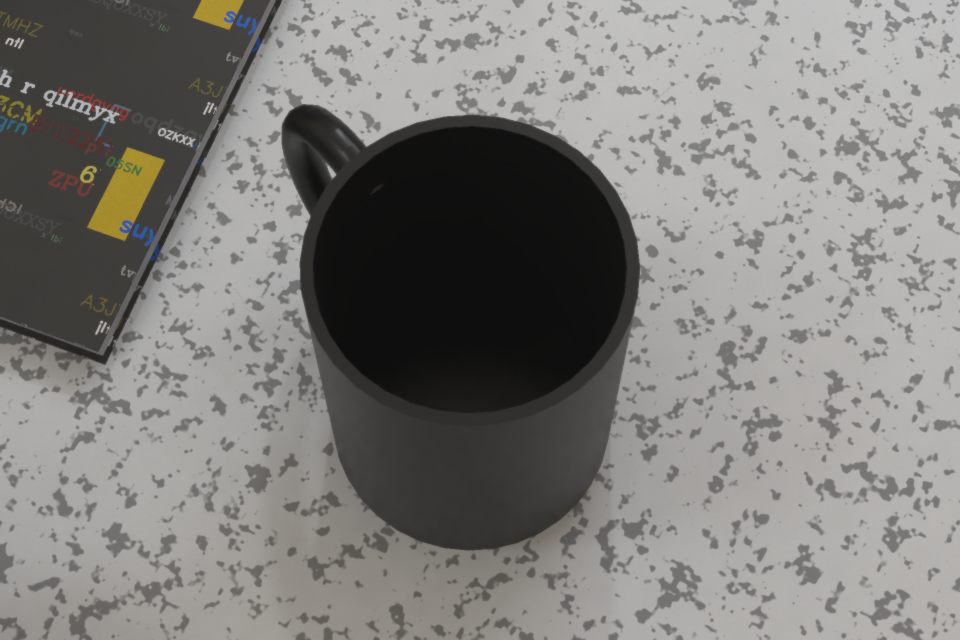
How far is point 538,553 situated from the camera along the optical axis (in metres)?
0.492

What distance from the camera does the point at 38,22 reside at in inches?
21.33

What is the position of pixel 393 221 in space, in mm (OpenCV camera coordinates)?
(-22, -25, 460)

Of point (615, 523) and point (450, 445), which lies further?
point (615, 523)

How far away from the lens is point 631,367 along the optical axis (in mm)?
512

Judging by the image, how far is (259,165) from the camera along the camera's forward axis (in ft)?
1.759

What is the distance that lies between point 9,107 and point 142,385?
9.3 cm

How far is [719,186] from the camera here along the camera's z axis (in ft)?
1.751

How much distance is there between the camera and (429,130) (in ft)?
1.395

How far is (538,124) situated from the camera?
542mm

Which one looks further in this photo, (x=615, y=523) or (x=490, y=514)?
(x=615, y=523)

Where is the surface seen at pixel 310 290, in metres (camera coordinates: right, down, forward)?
(-0.038, -0.007, 0.410)

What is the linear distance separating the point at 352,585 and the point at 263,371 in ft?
0.218

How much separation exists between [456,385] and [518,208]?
0.066 meters

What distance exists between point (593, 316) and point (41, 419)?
15.6 cm

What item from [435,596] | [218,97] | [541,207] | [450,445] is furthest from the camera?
[218,97]

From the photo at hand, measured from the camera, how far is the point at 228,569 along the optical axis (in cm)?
49.0

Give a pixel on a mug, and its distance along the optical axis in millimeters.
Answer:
(463, 318), 514 millimeters
